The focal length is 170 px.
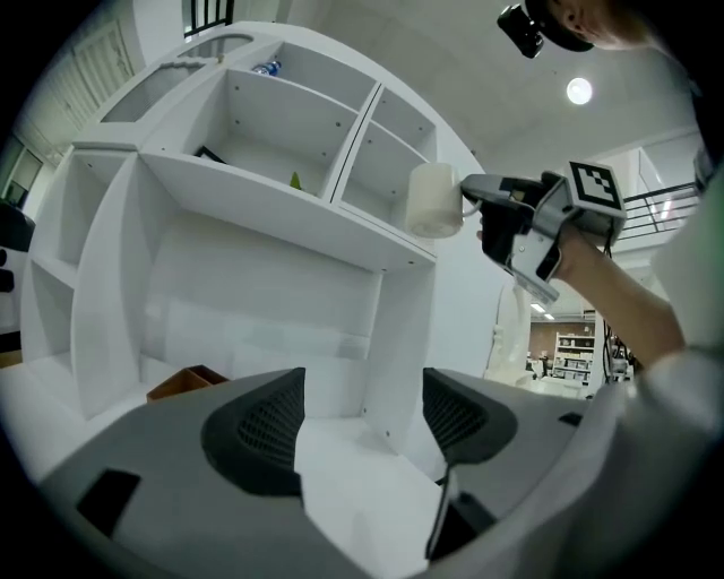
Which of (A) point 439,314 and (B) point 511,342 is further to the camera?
(B) point 511,342

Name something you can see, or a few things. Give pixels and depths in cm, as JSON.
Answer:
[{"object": "cup", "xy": [433, 199], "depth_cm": 20.8}]

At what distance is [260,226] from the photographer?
1.311ft

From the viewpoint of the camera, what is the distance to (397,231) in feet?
1.159

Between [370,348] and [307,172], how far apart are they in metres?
0.639

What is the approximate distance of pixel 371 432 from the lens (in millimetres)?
421

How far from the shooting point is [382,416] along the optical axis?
419mm

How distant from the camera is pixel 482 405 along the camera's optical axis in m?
0.045

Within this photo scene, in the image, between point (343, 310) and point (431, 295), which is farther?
point (343, 310)

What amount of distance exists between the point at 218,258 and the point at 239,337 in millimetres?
229

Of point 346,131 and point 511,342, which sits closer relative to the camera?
point 346,131

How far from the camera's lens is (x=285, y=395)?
0.068 m

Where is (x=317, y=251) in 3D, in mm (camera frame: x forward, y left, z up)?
(524, 144, 117)

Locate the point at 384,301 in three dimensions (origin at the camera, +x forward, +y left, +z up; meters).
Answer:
(0.567, -0.071, -0.044)

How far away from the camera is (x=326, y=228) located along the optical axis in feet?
1.173

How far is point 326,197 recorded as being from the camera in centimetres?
28.4

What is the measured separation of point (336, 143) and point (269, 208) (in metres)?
0.327

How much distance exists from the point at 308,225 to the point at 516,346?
5.830 ft
